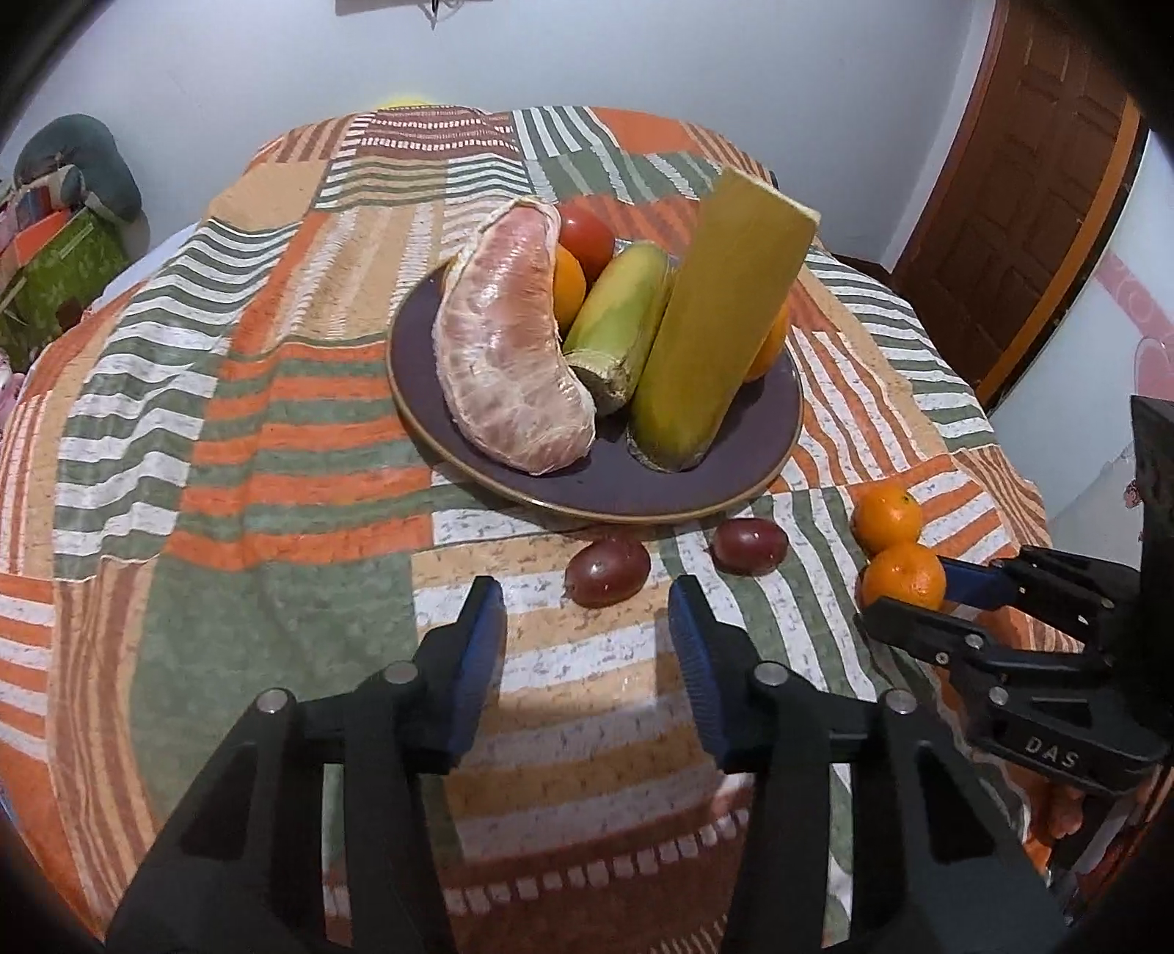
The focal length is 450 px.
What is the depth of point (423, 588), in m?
0.133
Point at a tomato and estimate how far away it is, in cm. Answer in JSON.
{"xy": [587, 231], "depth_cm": 20.8}
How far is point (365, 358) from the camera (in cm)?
18.5
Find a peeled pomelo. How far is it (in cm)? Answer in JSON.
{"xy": [513, 344], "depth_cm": 14.6}
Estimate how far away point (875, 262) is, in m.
1.727
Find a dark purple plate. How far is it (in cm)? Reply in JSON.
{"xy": [763, 470], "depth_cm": 16.9}
